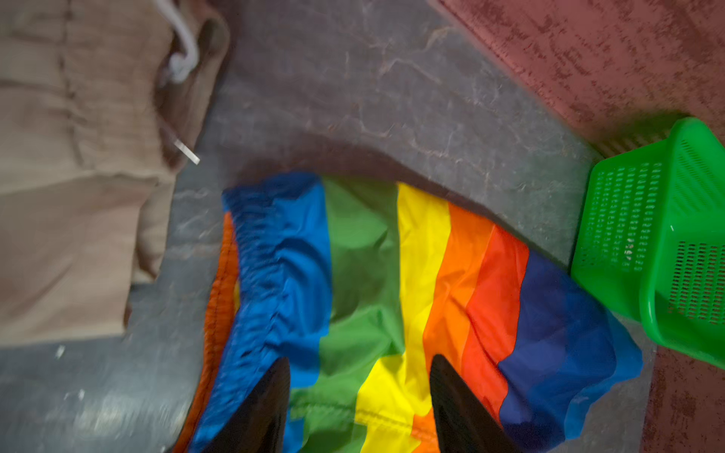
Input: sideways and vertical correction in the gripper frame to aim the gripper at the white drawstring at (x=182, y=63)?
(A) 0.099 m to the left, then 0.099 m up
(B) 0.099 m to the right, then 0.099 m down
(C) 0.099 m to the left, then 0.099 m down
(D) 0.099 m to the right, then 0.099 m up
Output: A
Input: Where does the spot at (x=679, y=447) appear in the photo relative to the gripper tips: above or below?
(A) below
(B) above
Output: A
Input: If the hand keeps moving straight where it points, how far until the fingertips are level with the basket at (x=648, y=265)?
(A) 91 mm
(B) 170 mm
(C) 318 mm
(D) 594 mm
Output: B
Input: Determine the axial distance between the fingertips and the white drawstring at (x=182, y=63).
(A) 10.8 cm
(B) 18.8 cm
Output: A
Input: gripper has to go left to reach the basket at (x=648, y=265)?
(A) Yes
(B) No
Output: B
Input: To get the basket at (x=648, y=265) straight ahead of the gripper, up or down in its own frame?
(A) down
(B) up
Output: A
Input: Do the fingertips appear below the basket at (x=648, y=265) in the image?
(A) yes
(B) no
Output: A
